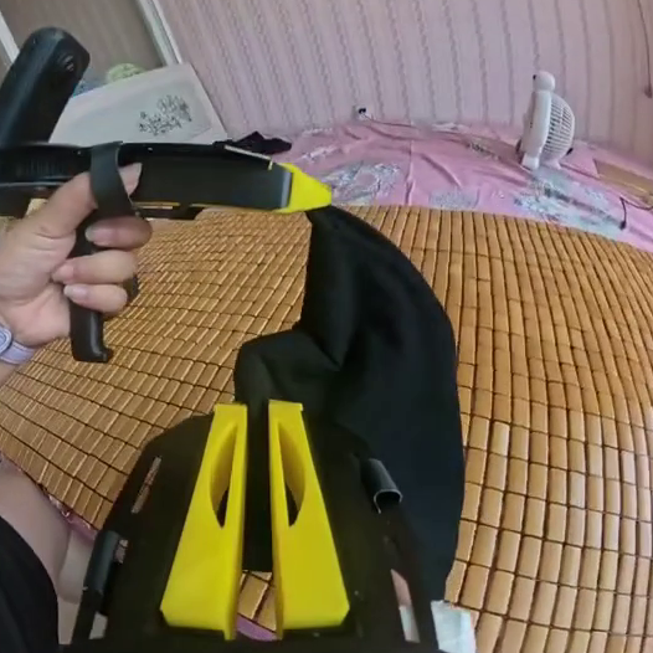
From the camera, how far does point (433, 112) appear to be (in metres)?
1.676

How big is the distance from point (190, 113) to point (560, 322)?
2027mm

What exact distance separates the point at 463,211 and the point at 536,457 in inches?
24.74

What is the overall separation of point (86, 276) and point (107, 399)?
426mm

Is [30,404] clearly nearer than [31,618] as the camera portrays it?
No

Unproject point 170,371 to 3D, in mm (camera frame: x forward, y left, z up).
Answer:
(524, 250, -68)

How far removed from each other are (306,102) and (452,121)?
0.774 meters

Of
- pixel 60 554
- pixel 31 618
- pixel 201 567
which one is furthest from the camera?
pixel 60 554

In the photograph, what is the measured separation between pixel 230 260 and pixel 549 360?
0.647m

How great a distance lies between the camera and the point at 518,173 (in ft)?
3.319

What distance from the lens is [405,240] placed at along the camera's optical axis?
0.734 meters

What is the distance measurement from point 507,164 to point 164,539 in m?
1.346

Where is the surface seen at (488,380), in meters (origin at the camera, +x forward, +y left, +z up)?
(0.443, -0.215, -0.062)

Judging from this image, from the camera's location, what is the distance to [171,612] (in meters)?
0.044

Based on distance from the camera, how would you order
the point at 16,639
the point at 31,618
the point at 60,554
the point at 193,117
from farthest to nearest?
1. the point at 193,117
2. the point at 60,554
3. the point at 31,618
4. the point at 16,639

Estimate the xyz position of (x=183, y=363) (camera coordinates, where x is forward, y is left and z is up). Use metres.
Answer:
(0.533, 0.230, -0.055)

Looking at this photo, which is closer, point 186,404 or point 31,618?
point 31,618

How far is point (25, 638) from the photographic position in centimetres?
17.2

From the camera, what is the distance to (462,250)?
68.9cm

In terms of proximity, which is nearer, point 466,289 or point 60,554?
point 60,554

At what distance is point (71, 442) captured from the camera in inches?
16.96

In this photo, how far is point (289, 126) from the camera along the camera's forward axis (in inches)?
75.84

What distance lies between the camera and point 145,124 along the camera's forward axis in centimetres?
148.0
